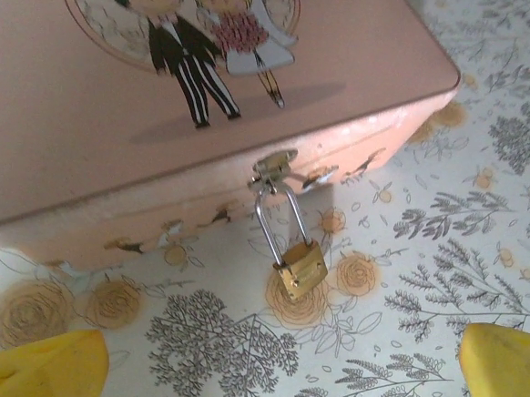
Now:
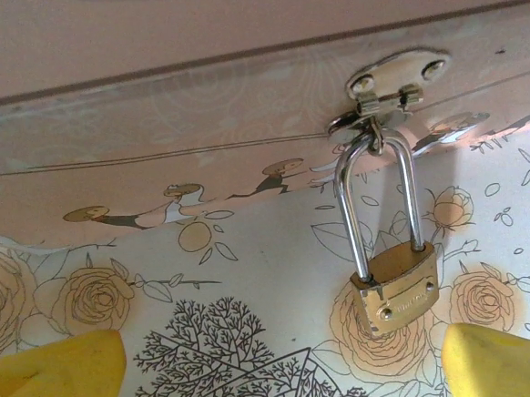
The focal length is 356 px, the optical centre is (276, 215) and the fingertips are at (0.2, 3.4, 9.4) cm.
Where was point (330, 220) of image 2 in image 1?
[258, 235]
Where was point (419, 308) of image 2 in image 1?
[315, 279]
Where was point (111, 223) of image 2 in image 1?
[127, 249]
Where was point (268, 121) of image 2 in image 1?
[218, 185]
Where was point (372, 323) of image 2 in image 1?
[289, 291]
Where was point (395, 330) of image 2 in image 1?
[304, 294]
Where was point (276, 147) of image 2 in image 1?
[222, 195]
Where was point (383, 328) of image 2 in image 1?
[296, 293]
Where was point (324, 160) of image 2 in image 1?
[250, 200]
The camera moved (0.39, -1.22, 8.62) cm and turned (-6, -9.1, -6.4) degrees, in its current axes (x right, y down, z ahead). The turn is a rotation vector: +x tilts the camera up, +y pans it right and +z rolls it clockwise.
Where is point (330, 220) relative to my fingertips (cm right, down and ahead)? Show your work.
In image 1: (258, 235)
Lens distortion: small
With the camera's turn undone = (258, 235) rotated by (6, 9.1, 6.4) degrees = (315, 199)
Disparity in y = 199 - 220 = -21 px
Pixels from centre = 199 - 215 = -16 px
Depth = (focal length × move down - pixels from centre × move ahead) / disparity = (356 × (-1.22) - (-16) × 8.62) / (-21) = (-434.32 - (-137.92)) / (-21) = -296.4 / (-21) = 14.1 cm
Right of the camera = (x - centre x) × depth / focal length = (330 - 276) × 14.1 / 356 = 2.1 cm
Down from the camera = (y - centre y) × depth / focal length = (220 - 215) × 14.1 / 356 = 0.2 cm
From the fingertips = (right, down, depth) - fingertips = (2.1, 0.2, 14.1) - (0.2, 3.4, 9.4) = (1.9, -3.2, 4.7) cm
Between the fingers? no
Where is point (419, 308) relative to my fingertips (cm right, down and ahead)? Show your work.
In image 1: (315, 279)
Lens distortion: small
With the camera's turn undone = (315, 279) rotated by (6, 9.1, 6.4) degrees = (367, 250)
Disparity in y = 250 - 308 = -58 px
Pixels from centre = 250 - 215 = 35 px
Depth = (focal length × move down - pixels from centre × move ahead) / disparity = (356 × (-1.22) - 35 × 8.62) / (-58) = (-434.32 - 301.7) / (-58) = -736.02 / (-58) = 12.7 cm
Right of the camera = (x - centre x) × depth / focal length = (419 - 276) × 12.7 / 356 = 5.1 cm
Down from the camera = (y - centre y) × depth / focal length = (308 - 215) × 12.7 / 356 = 3.3 cm
From the fingertips = (right, down, depth) - fingertips = (5.1, 3.3, 12.7) - (0.2, 3.4, 9.4) = (4.9, -0.1, 3.3) cm
Between the fingers? no
